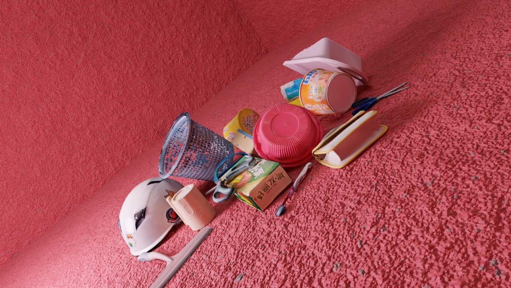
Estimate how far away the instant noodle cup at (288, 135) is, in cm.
97.7
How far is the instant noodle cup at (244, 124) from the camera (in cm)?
137.1
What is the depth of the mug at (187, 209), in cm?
103.5
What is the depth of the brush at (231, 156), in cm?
116.7
